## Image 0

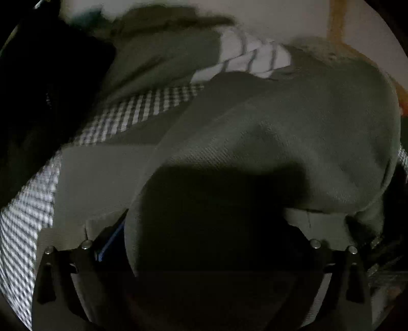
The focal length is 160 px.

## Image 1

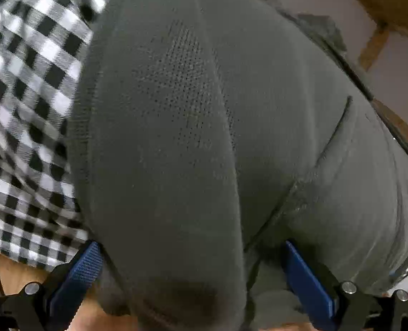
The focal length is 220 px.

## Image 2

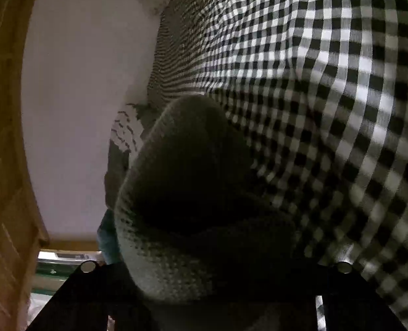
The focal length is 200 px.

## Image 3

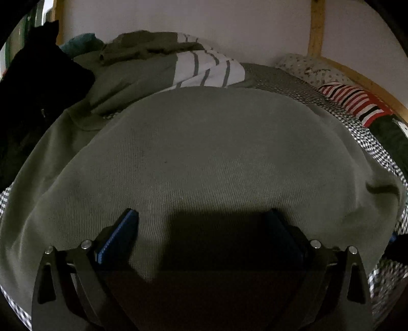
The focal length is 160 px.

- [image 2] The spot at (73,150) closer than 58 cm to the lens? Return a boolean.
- false
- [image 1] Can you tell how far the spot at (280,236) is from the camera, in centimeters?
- approximately 9.7 cm
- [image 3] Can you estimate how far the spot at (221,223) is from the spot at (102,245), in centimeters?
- approximately 8.0 cm
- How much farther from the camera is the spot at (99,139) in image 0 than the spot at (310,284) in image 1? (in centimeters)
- 11.8 cm
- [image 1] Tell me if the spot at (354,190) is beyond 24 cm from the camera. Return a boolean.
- false
